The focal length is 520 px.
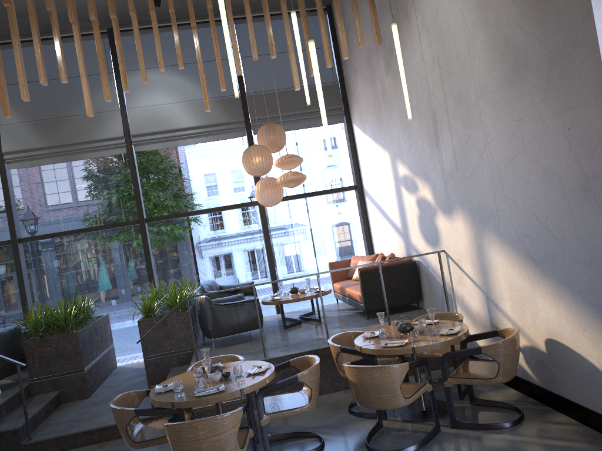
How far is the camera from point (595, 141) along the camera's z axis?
3.57 metres

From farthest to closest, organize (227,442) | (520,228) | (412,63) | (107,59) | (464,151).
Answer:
(107,59) → (412,63) → (464,151) → (520,228) → (227,442)

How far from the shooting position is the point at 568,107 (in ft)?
12.4

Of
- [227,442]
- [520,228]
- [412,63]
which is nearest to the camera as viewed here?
[227,442]

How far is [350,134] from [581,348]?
614 centimetres

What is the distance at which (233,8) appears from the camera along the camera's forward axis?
8994 millimetres

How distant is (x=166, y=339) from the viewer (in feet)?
23.4

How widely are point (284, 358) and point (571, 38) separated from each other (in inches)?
166

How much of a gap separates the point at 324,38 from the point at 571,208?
3911mm

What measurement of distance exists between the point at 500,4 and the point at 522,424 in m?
3.54

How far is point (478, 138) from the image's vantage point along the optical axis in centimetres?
511

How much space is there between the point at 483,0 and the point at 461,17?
0.42 meters

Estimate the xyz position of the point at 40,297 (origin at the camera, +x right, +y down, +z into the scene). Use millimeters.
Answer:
(-4415, 1219, 8828)

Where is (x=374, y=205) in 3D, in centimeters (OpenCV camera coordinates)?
(126, -34, 893)

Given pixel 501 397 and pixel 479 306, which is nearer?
pixel 501 397

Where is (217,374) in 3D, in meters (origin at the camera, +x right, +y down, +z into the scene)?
(-0.72, 1.30, 4.54)

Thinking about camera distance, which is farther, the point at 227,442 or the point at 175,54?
the point at 175,54

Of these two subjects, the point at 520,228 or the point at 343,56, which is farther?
the point at 343,56

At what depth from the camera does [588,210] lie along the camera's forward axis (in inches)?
147

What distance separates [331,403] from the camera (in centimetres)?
569

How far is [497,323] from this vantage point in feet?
17.6

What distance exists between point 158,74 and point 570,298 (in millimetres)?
7475

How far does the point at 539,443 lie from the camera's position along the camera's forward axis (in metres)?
4.00
